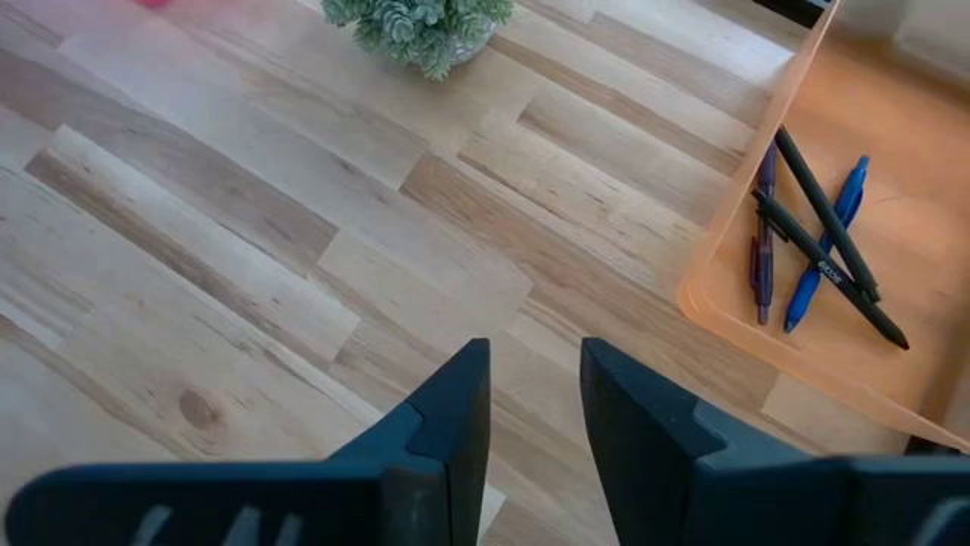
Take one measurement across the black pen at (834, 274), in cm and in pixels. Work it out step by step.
Physical size ≈ 14.6 cm
Edges: (752, 192), (908, 348)
Size in the image = √((908 - 752)² + (348 - 192)²) = 221 px
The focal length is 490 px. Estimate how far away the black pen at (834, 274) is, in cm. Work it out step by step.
Distance from the camera = focal length × physical size / size in the image = 490 × 14.6 / 221 = 32.4 cm
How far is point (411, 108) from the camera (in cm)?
36.8
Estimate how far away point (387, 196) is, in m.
0.353
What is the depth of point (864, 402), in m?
0.308
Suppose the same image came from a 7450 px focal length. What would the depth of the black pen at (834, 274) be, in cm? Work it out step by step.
Distance from the camera = focal length × physical size / size in the image = 7450 × 14.6 / 221 = 492.2 cm
